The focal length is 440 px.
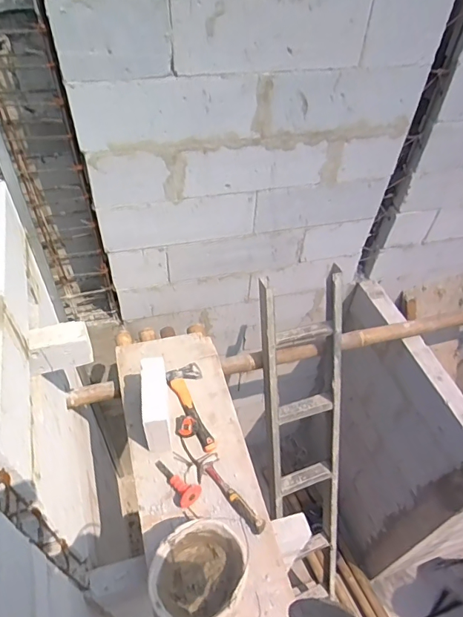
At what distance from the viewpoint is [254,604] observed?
1.128 metres

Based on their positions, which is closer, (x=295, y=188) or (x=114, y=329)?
(x=295, y=188)

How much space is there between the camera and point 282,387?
8.816 feet

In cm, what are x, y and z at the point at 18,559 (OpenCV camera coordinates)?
(-39.2, 46.2, 77.6)

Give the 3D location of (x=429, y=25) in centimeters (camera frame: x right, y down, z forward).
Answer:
(67.3, -95.8, 154.9)

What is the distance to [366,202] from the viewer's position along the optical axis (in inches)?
76.82

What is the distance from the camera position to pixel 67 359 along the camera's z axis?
1293mm

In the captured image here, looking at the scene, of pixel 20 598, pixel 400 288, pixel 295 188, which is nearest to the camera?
pixel 20 598

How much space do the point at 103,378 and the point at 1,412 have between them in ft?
4.598

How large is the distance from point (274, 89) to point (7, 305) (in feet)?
3.568

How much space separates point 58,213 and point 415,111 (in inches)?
56.75

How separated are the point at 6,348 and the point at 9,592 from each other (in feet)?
1.637

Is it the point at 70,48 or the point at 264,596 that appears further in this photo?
the point at 70,48

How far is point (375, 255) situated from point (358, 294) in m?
0.211

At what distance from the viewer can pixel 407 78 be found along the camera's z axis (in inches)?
64.61

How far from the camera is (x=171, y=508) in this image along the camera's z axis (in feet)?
4.298

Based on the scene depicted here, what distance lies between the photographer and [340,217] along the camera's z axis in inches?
77.08

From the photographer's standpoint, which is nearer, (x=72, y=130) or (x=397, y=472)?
(x=72, y=130)

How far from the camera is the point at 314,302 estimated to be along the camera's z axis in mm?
2254

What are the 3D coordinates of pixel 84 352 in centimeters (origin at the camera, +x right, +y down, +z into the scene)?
(-43.3, 13.2, 128.8)

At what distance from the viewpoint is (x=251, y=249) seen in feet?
6.334

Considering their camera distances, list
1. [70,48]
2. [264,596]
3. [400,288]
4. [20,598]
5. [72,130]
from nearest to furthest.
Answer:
[20,598] → [264,596] → [70,48] → [72,130] → [400,288]

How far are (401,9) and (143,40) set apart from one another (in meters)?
0.841
